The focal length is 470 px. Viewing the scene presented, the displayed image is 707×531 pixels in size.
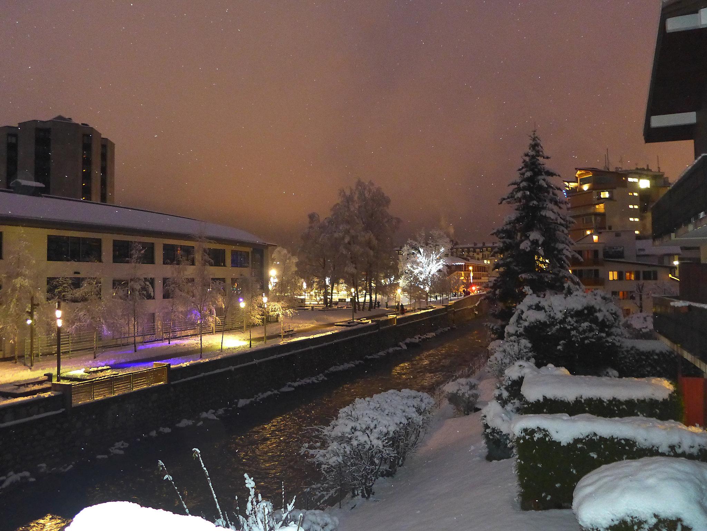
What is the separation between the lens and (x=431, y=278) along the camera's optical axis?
70125mm

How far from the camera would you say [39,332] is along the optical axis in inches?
976

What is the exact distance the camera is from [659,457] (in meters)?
5.17

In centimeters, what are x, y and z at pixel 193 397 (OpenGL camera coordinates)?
(-752, -617, -2192)

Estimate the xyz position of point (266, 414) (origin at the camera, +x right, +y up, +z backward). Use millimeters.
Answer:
(-4284, -7305, -22984)

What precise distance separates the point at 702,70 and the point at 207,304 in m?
29.2

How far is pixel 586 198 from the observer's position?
215 ft

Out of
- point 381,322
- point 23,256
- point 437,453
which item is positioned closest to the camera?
point 437,453

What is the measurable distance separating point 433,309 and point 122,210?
1457 inches

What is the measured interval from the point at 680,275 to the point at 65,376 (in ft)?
73.3

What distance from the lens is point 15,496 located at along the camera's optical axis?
14164 millimetres

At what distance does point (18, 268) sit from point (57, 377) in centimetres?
923

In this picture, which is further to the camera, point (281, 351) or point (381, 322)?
point (381, 322)

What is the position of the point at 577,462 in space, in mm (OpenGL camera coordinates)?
(3111, -2741, -6508)

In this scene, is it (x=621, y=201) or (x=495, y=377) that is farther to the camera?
(x=621, y=201)

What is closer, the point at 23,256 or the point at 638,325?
the point at 23,256

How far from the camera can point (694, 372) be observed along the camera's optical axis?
11.9 meters

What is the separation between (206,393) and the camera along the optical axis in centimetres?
2262

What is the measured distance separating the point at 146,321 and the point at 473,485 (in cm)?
3094

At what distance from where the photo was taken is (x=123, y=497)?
14.2 m

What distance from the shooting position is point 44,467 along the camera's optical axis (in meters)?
15.6

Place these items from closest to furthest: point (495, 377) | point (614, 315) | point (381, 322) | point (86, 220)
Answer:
1. point (614, 315)
2. point (495, 377)
3. point (86, 220)
4. point (381, 322)

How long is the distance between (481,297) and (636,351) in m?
10.8
